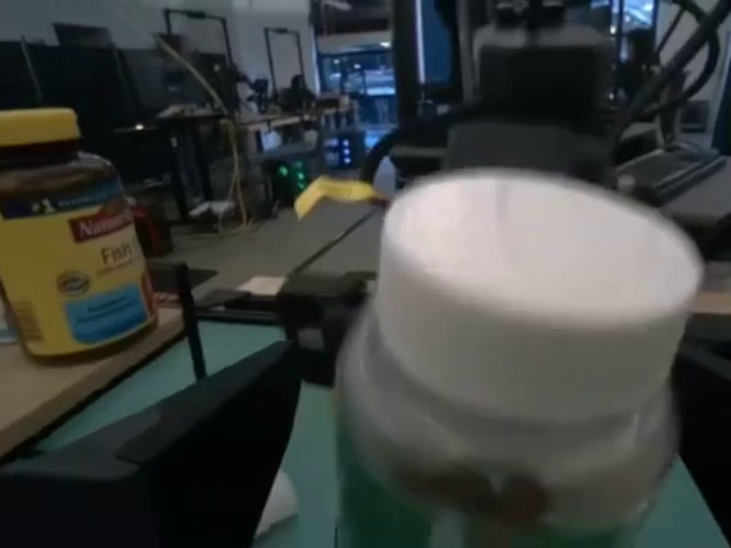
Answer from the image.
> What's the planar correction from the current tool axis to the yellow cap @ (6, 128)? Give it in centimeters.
left: 22.3 cm, then up: 4.3 cm
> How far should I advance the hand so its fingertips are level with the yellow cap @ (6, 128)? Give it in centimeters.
15.7 cm
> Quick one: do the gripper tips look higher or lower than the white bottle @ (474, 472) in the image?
higher
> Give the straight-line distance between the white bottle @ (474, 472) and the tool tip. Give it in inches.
1.5 in
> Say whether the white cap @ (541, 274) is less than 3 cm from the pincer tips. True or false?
false
